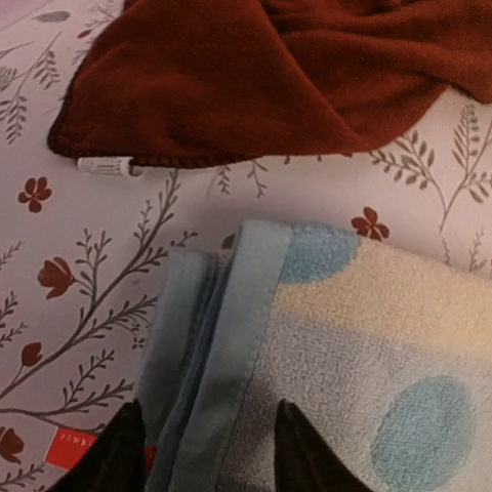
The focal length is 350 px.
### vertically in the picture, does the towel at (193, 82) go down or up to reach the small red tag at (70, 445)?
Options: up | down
down

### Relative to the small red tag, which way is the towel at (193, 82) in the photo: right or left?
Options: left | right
right

